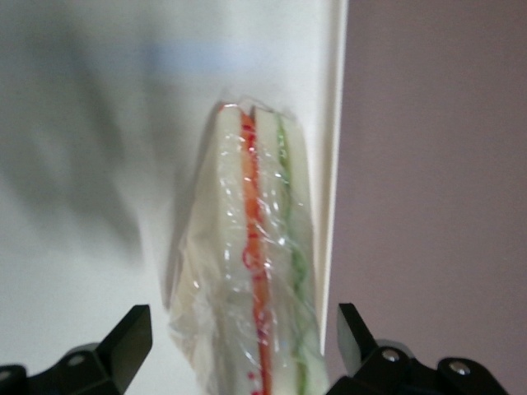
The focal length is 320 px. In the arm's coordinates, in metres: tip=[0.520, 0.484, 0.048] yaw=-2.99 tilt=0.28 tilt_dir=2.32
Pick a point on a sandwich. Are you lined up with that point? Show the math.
Sandwich: at (255, 272)
Where the gripper would land: (247, 306)
Gap right in the image ~ 0.004 m
Gap up in the image ~ 0.023 m
Image right, in the arm's axes = (cos(yaw), sin(yaw)) = (cos(-2.99), sin(-2.99)) = (-0.989, -0.151)
Image up, in the arm's axes = (-sin(yaw), cos(yaw)) = (0.151, -0.989)
Move = gap right * image right + gap up * image up = 0.004 * (-0.989, -0.151) + 0.023 * (0.151, -0.989) = (0.000, -0.023) m
Target = tip + move = (0.520, 0.484) + (0.000, -0.023) = (0.520, 0.461) m
Length of the move = sqrt(0.000**2 + (-0.023)**2) = 0.023 m
Lined up (within 0.02 m)? 0.023 >= 0.02, so no
